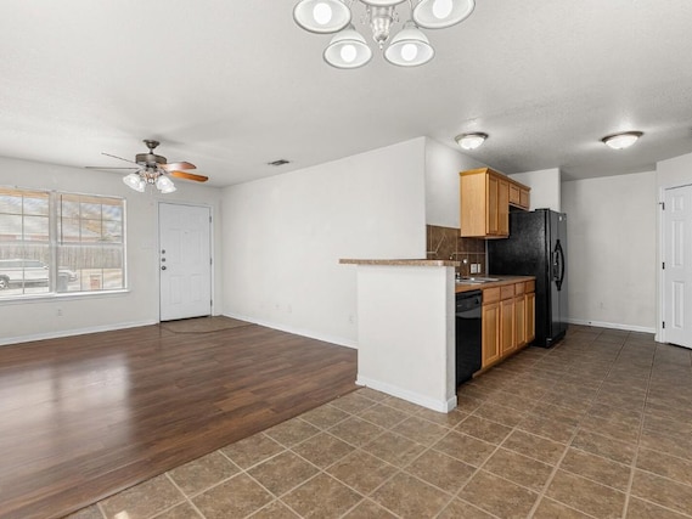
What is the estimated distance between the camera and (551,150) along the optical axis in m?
4.46

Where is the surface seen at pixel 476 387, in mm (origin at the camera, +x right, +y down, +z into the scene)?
(1180, 1164, 3304)

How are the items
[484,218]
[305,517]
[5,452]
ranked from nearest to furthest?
[305,517]
[5,452]
[484,218]

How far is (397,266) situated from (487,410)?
1313 millimetres

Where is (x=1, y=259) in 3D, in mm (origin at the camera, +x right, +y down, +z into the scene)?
(-4696, -1, 4651)

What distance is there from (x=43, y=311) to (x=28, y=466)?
3.85m

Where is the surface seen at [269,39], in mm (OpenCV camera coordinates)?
(-466, -1328, 2130)

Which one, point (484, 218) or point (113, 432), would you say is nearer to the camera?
point (113, 432)

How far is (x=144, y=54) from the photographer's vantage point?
2.24 metres

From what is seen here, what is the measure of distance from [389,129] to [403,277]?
1.64 metres

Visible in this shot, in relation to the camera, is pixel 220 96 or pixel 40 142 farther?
pixel 40 142

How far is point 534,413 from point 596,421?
0.40 meters

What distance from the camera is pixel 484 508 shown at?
1744 millimetres

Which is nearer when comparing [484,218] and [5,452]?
[5,452]

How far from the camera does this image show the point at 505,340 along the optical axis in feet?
12.7

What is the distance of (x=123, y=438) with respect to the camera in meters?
2.33

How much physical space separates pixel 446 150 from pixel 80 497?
14.3 ft

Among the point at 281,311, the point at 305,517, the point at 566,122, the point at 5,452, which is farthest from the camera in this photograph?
the point at 281,311

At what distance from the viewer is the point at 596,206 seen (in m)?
6.05

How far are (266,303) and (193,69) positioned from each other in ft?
13.4

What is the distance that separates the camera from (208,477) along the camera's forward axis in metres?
1.94

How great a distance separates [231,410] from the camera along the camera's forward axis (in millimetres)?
2773

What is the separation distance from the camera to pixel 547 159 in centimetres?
491
